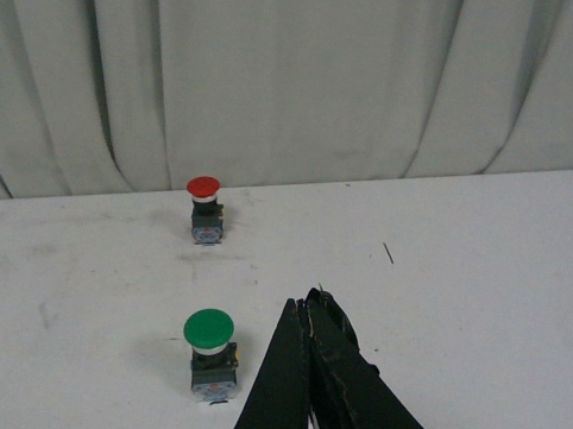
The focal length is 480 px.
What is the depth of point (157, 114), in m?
0.620
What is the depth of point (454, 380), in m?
0.422
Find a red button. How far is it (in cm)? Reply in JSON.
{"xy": [202, 187], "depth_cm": 56.7}
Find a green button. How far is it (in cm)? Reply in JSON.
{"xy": [208, 329], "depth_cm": 37.3}
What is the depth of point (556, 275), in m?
0.534
